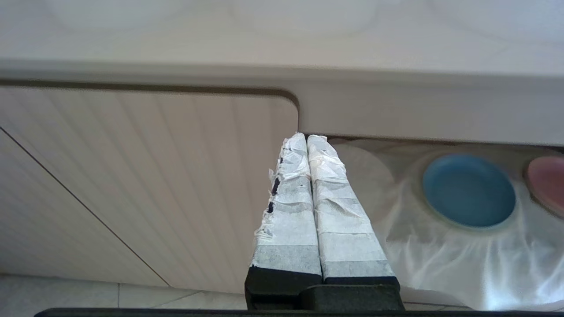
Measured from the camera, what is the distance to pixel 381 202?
0.68 metres

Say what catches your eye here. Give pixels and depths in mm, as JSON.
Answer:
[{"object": "blue plate", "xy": [468, 190], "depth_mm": 673}, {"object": "pink plate", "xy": [546, 180], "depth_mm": 674}]

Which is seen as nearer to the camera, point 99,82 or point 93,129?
point 99,82

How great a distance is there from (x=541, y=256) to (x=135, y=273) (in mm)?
1056

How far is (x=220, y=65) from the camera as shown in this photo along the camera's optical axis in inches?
10.94

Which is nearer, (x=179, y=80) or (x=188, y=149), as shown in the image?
(x=179, y=80)

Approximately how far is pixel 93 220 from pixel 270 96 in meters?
0.52

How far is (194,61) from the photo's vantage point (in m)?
0.28

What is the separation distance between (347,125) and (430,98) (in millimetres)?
93

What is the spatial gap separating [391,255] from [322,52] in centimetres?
52.1

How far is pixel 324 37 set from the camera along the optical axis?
304 mm

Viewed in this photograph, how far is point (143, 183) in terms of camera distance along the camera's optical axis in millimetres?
463

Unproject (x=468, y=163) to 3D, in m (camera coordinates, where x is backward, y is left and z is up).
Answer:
(-0.705, -0.459, -0.002)

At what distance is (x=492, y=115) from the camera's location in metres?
0.30

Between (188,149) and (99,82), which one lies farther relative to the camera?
(188,149)

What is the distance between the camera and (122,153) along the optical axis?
40.5cm

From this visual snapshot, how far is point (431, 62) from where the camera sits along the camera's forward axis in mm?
271

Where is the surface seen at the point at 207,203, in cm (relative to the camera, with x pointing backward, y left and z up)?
(-49.4, 13.2, -7.1)
